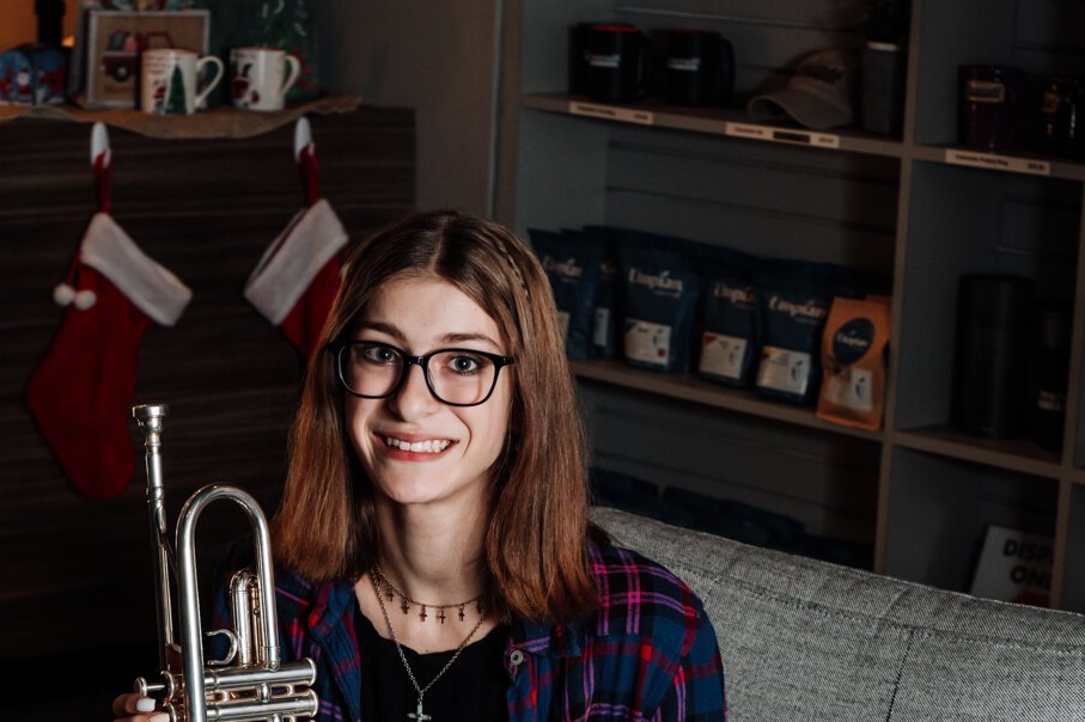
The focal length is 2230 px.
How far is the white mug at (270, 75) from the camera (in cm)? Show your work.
Opposite edges: (231, 79), (299, 78)
Actual size ≈ 14.3 cm
Apparent size = √((299 − 231)² + (79 − 78)²) = 68 px
Distance = focal length × actual size / apparent size = 2230 × 14.3 / 68 = 469.0 cm
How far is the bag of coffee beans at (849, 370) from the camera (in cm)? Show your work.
Opposite edges: (859, 298), (849, 426)
Actual size ≈ 23.8 cm
Apparent size = √((859 − 849)² + (426 − 298)²) = 128 px
Distance = focal length × actual size / apparent size = 2230 × 23.8 / 128 = 414.6 cm
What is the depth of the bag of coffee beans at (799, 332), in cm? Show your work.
Opposite edges: (806, 262), (806, 405)
Actual size ≈ 27.2 cm
Apparent size = 405 − 262 = 143 px
Distance = focal length × actual size / apparent size = 2230 × 27.2 / 143 = 424.2 cm
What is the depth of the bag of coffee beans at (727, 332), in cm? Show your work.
Opposite edges: (734, 262), (723, 384)
Actual size ≈ 24.0 cm
Apparent size = √((734 − 723)² + (384 − 262)²) = 122 px
Distance = focal length × actual size / apparent size = 2230 × 24.0 / 122 = 438.7 cm
